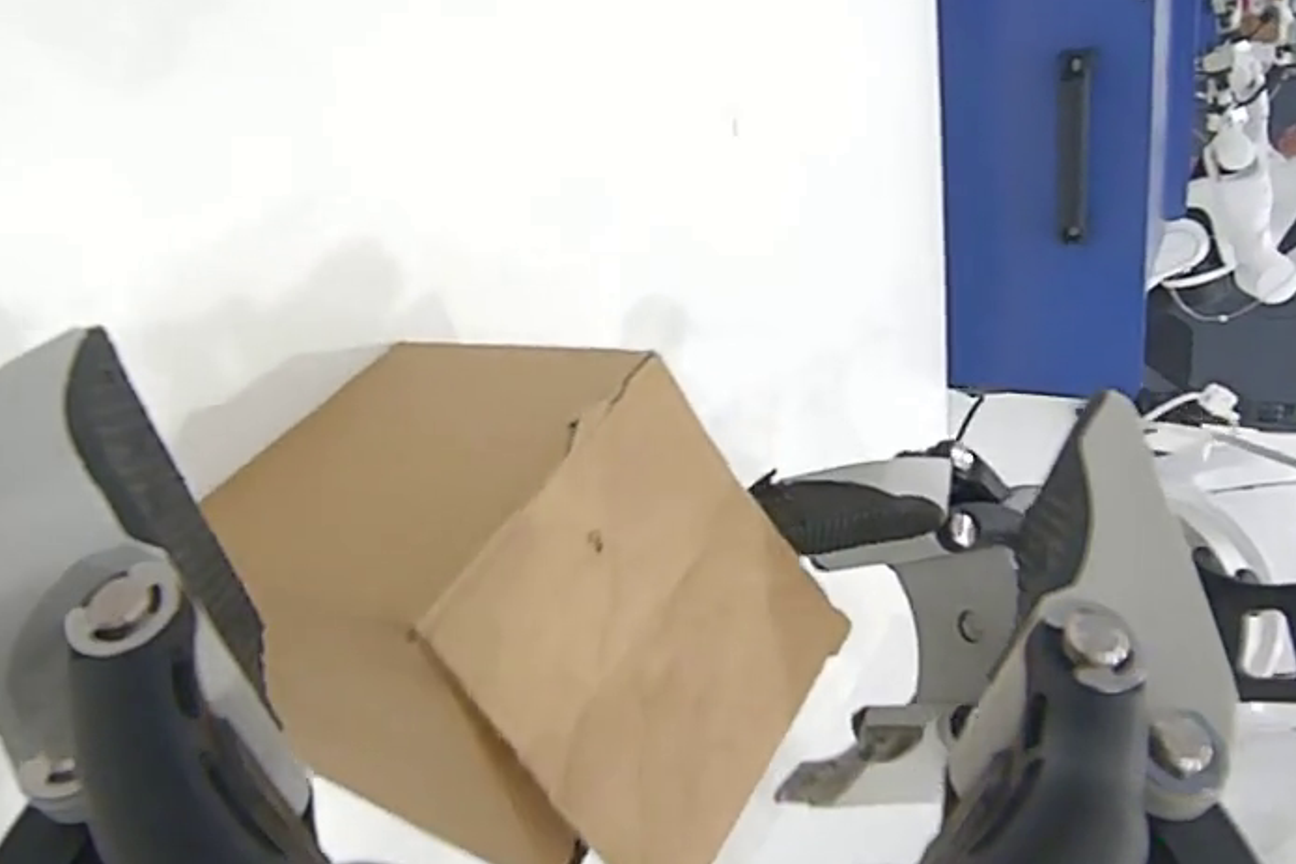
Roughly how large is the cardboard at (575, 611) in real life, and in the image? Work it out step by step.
Actual size: about 13.0 cm
Opposite edges: (269, 448), (789, 726)
Size in pixels = sqrt((789 - 269)^2 + (726 - 448)^2) = 590 px
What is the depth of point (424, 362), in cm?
22.1
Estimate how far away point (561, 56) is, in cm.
28.5
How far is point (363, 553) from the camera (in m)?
0.158
